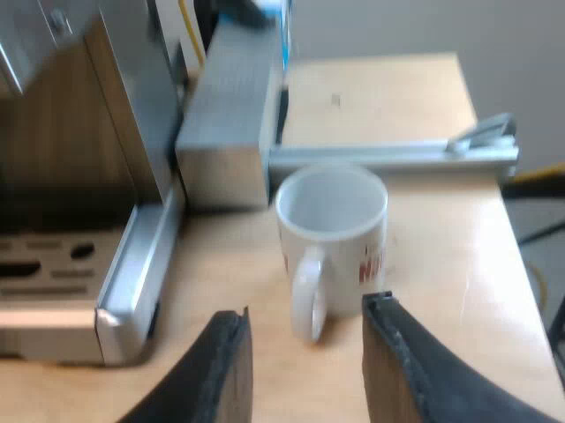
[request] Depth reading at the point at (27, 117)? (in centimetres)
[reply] Approximately 41.8cm.
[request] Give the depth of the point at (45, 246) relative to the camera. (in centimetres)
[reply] 43.3cm or so.
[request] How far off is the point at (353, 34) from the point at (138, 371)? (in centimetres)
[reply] About 110.4cm.
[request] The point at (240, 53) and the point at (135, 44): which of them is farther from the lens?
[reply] Farther: the point at (240, 53)
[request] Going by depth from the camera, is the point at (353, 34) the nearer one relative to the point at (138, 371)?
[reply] nope
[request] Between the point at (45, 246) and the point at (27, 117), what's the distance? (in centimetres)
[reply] Looks like 10.1cm.
